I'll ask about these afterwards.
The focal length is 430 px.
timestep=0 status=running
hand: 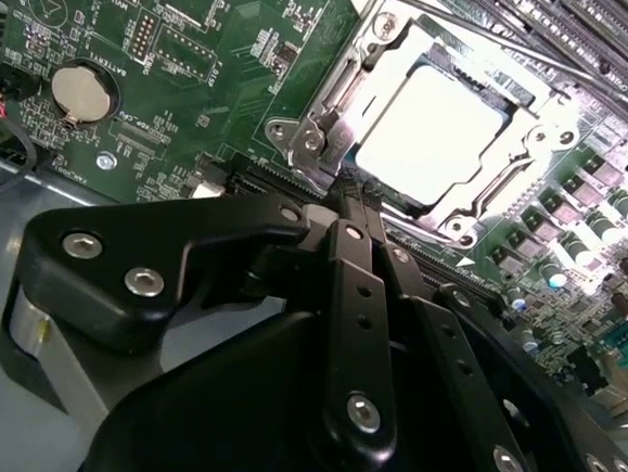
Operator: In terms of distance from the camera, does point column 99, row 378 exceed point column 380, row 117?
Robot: no
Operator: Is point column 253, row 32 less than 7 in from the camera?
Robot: yes
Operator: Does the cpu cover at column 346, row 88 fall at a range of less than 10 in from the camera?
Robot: yes
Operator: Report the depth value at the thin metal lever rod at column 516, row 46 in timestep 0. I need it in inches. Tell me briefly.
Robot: Roughly 5.6 in.
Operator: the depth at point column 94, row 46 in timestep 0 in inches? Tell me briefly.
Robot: Roughly 5.8 in.
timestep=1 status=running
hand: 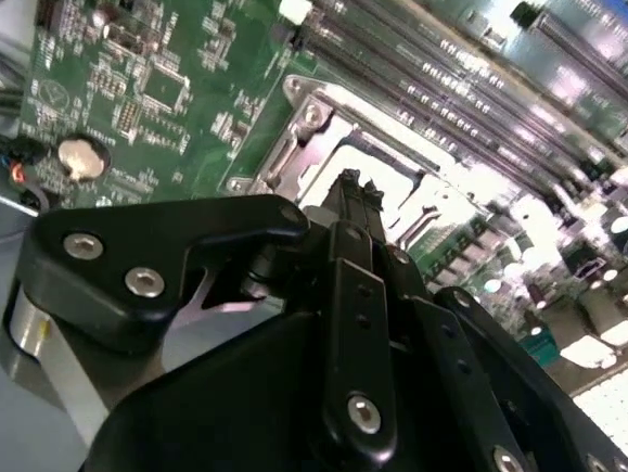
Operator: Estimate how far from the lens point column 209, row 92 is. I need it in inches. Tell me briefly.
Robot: Somewhere near 7.0 in.
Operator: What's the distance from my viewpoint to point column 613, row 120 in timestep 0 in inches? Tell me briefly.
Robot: The camera is 6.2 in from point column 613, row 120 in timestep 0.
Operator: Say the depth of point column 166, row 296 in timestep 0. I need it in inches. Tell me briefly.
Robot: Depth: 2.8 in.
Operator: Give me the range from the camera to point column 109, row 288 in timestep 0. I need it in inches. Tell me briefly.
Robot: Point column 109, row 288 in timestep 0 sits about 2.7 in away.
